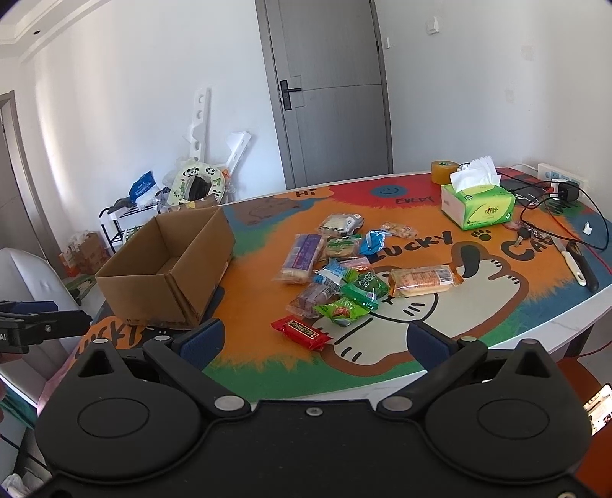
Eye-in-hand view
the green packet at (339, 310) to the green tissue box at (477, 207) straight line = 33.3 centimetres
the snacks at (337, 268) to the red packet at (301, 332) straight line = 11.5 centimetres
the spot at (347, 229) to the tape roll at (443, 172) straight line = 37.3 centimetres
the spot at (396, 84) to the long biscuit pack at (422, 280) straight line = 180.7 centimetres
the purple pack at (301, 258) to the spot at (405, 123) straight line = 166.8 centimetres
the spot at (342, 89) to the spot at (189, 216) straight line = 182.7 centimetres
